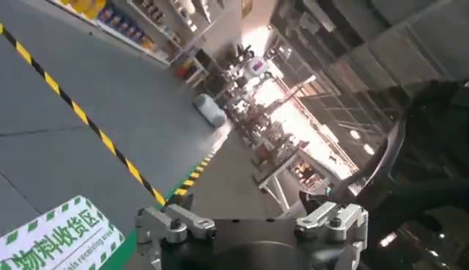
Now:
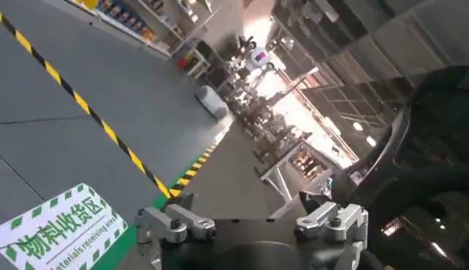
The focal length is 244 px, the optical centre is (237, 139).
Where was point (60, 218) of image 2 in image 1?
[56, 232]
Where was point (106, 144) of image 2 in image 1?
[103, 156]
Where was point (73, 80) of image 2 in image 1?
[71, 91]
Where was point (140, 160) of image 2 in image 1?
[137, 170]
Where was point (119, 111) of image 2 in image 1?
[118, 121]
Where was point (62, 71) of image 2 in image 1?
[60, 82]
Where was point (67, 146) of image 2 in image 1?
[65, 157]
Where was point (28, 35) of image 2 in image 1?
[28, 46]
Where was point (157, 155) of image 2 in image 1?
[154, 165]
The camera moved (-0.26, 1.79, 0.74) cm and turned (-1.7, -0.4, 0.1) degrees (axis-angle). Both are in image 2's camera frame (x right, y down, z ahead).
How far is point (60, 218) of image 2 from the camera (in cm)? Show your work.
Same point in image 1: (56, 232)
Lens distortion: small
Without the rotation = (56, 232) rotated by (1.7, 0.4, -0.1) degrees = (61, 224)
Disparity in y = 224 − 218 = 6 px, too small to triangulate
Estimated depth ≈ 64.9 cm
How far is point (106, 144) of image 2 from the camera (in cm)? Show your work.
Same point in image 1: (103, 156)
Lens distortion: small
Without the rotation = (103, 156) rotated by (1.7, 0.4, -0.1) degrees = (105, 149)
Disparity in y = 149 − 144 = 5 px, too small to triangulate
Estimated depth ≈ 107.0 cm
